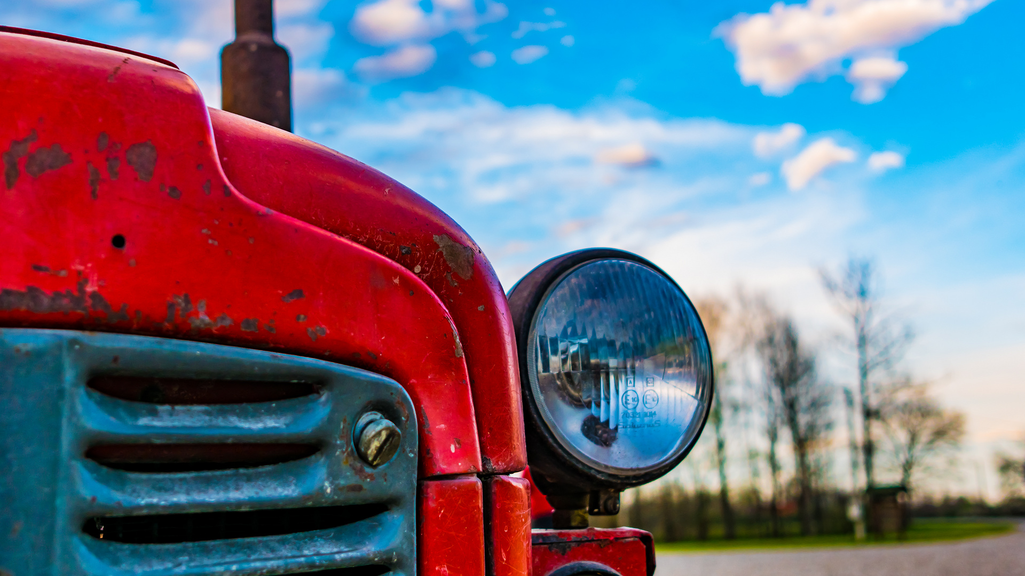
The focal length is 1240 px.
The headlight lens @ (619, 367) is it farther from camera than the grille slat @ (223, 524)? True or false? True.
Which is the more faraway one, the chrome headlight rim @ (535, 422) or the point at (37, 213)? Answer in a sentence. Of the chrome headlight rim @ (535, 422) and the point at (37, 213), the camera is farther from the chrome headlight rim @ (535, 422).
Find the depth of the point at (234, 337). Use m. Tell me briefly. The depth of the point at (234, 337) is 0.722 m.
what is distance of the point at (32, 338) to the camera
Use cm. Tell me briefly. The point at (32, 338) sits 66.6 cm from the camera.
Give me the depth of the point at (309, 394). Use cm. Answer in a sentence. The distance from the camera to the point at (309, 394) is 73.8 cm.
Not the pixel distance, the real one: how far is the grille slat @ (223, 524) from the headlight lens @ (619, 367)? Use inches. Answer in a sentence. distance from the grille slat @ (223, 524) to the headlight lens @ (619, 367) is roughly 13.2 in
